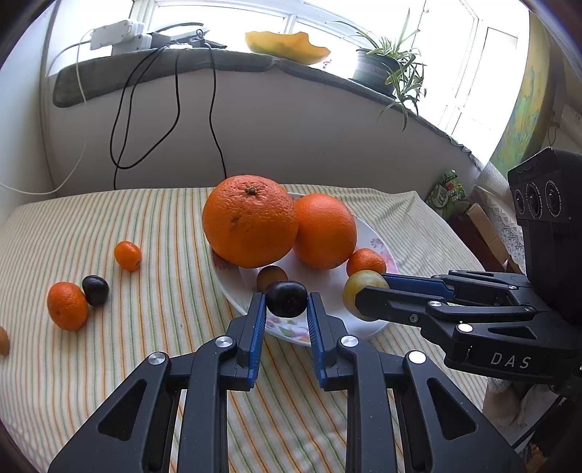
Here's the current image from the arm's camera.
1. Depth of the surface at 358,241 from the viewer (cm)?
It's about 23.9 cm away.
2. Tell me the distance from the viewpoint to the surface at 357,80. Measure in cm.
The depth is 45.3 cm.
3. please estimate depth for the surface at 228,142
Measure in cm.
I'd estimate 38.8 cm.
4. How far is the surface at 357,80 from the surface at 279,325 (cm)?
About 60.2 cm, straight-line.
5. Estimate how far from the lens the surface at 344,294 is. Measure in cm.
The depth is 14.3 cm.
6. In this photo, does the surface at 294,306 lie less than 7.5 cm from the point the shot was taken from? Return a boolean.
False
